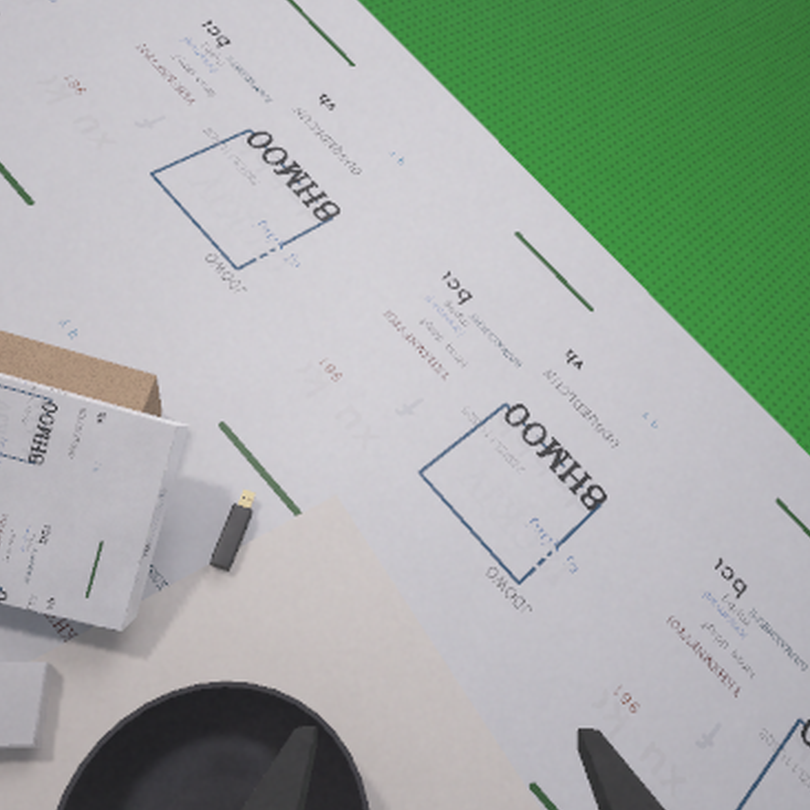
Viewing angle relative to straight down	31°
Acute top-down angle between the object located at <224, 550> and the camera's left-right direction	74°
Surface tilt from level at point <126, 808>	38°
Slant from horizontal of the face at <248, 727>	47°
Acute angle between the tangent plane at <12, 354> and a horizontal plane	0°
